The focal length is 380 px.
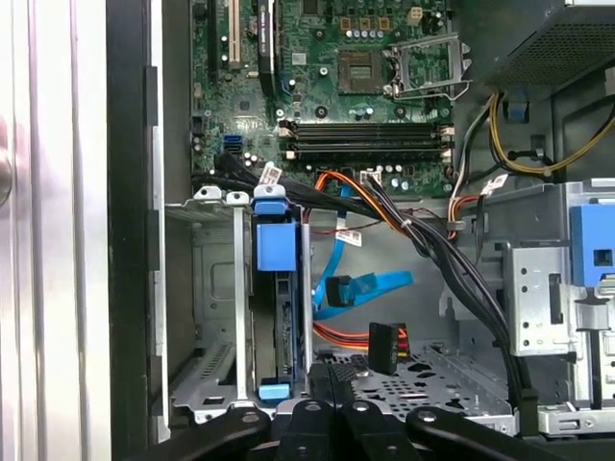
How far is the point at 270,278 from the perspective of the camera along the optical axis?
21.6cm

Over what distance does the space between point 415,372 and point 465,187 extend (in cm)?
18.0

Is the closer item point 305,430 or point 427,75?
point 305,430

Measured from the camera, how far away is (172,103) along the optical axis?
0.284m

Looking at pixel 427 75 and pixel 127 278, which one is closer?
pixel 127 278

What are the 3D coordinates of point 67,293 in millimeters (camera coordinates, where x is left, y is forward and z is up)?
(227, 362, -56)

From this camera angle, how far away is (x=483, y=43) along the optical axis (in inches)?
12.40

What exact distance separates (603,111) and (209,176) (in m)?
0.331

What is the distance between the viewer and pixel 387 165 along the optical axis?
347 mm

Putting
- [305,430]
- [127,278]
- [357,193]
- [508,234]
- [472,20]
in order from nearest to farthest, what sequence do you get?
[305,430] → [127,278] → [508,234] → [357,193] → [472,20]

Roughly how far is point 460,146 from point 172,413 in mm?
331

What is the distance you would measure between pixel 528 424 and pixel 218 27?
15.19 inches

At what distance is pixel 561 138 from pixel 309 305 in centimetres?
31.4

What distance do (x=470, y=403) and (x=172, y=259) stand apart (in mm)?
230

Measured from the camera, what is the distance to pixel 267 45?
286 mm

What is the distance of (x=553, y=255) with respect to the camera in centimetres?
21.3

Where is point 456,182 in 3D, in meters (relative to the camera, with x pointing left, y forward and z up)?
(-0.140, 0.351, 0.048)

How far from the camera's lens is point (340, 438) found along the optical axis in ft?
0.376

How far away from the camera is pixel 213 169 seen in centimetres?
34.8

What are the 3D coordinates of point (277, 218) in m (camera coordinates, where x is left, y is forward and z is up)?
(0.016, 0.216, 0.009)

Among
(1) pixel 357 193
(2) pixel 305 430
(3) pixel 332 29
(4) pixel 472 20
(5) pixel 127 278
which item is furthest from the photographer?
(3) pixel 332 29

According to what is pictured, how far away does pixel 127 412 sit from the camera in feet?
0.622
